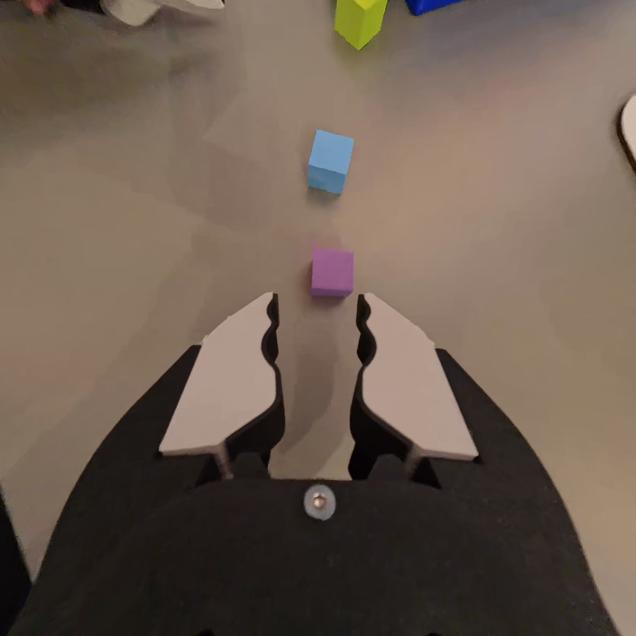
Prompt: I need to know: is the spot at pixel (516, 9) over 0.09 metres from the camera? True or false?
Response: true

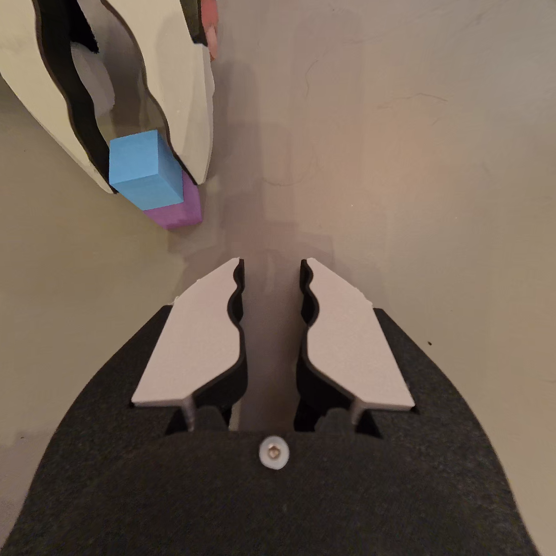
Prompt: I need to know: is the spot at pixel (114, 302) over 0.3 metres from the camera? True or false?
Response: false

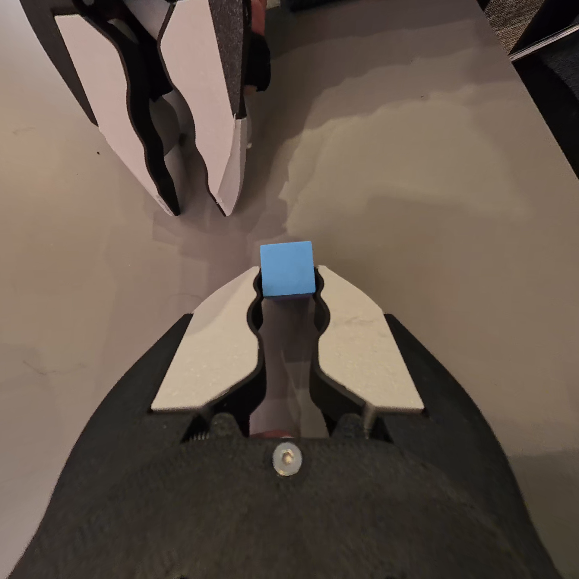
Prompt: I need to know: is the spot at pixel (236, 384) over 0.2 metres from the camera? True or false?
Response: false

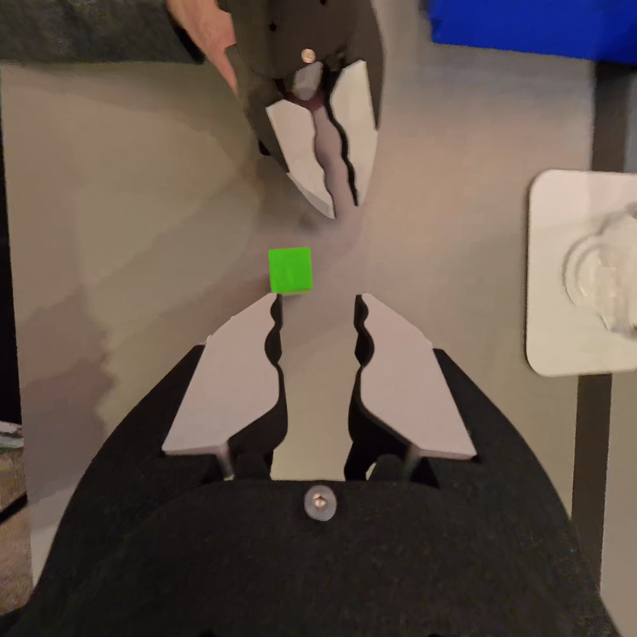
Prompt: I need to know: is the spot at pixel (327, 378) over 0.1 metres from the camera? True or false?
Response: true

